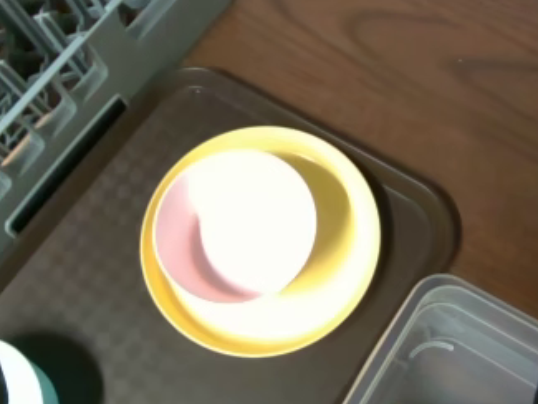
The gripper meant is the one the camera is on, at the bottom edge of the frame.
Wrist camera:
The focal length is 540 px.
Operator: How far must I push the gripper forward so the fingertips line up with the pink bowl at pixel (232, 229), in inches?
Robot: About 12.4 in
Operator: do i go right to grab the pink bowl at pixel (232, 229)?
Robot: No
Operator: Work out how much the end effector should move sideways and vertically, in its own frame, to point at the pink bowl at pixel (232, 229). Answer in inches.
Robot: Left 1.1 in, then down 5.1 in
